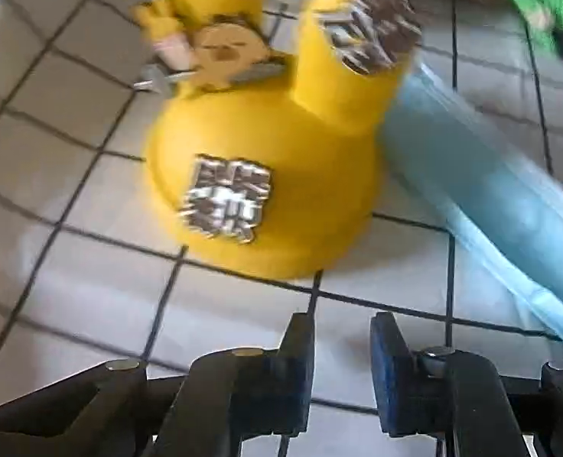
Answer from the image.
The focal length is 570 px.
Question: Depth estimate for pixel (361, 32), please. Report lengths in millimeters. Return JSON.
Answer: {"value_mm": 146}

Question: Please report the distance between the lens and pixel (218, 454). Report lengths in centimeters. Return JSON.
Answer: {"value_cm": 7.1}

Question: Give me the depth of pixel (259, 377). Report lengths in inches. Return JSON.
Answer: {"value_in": 4.0}

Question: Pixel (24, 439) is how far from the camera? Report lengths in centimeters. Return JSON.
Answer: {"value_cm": 7.0}

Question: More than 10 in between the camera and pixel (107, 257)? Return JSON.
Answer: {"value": false}

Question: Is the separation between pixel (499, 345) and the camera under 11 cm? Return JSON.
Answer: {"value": false}

